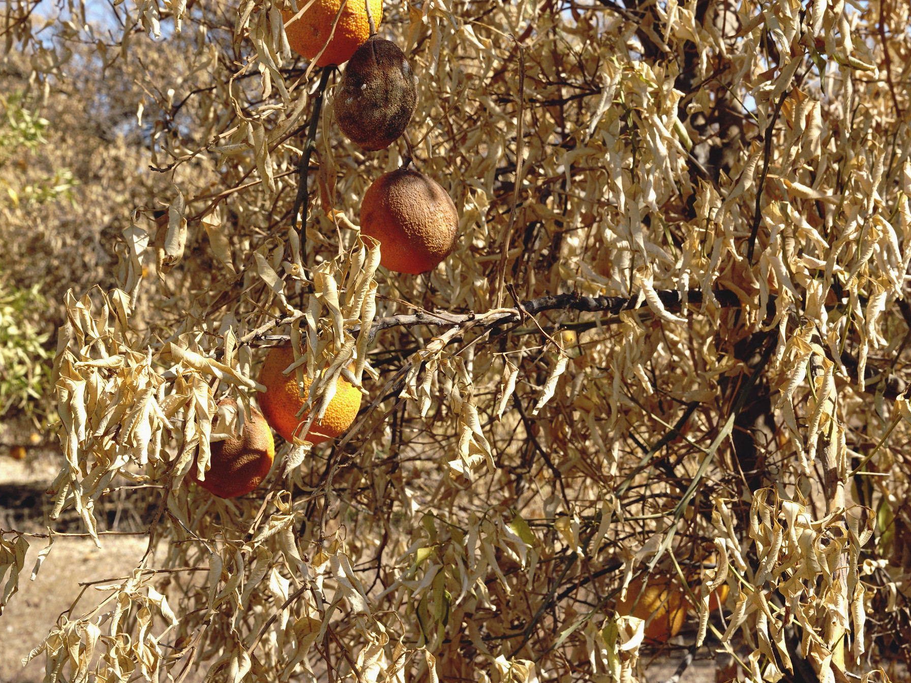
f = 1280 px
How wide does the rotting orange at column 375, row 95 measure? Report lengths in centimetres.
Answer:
Maybe 5.3 cm.
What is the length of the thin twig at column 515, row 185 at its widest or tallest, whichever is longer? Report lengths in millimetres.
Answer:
Estimated 175 mm.
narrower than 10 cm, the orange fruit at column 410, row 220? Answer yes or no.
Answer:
Yes.
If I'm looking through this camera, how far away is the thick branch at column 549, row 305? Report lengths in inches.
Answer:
About 36.2 in from the camera.
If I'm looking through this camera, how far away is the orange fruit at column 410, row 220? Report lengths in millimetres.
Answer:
Approximately 874 mm.
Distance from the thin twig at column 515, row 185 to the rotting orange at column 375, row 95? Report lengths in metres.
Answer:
It's about 0.111 m.
